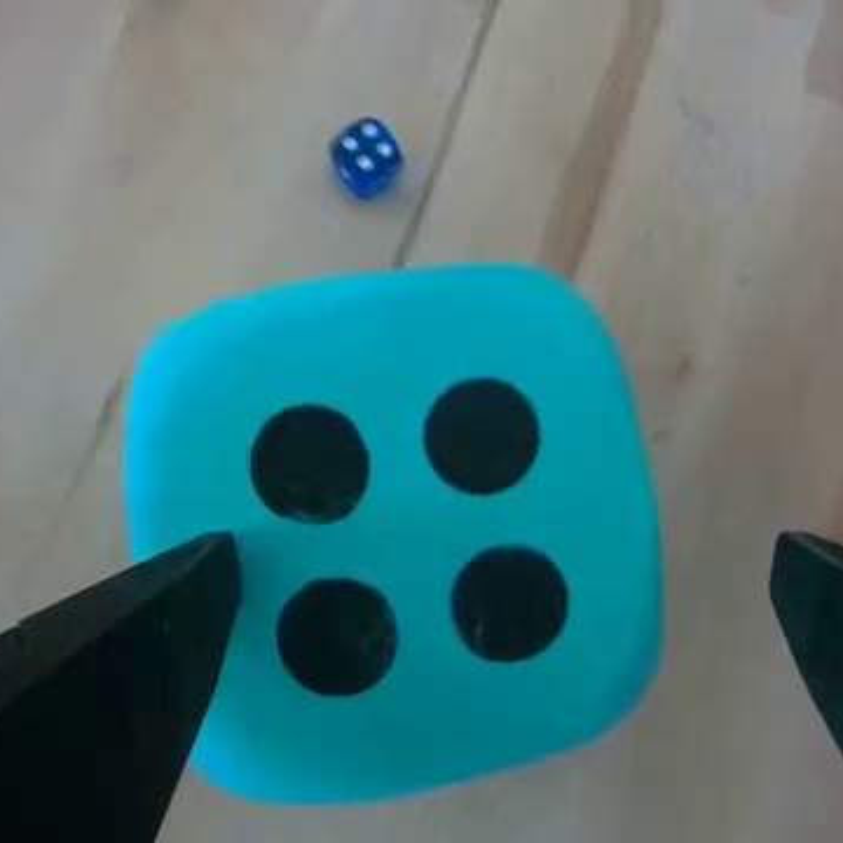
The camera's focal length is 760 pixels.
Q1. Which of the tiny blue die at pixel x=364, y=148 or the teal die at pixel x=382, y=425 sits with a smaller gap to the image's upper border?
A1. The tiny blue die

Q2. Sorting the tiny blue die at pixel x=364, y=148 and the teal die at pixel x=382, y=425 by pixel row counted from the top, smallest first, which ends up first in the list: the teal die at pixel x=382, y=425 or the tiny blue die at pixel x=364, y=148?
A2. The tiny blue die

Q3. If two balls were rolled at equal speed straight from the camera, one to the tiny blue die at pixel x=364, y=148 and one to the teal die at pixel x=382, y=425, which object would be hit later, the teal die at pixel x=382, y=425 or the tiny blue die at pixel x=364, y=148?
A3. The tiny blue die

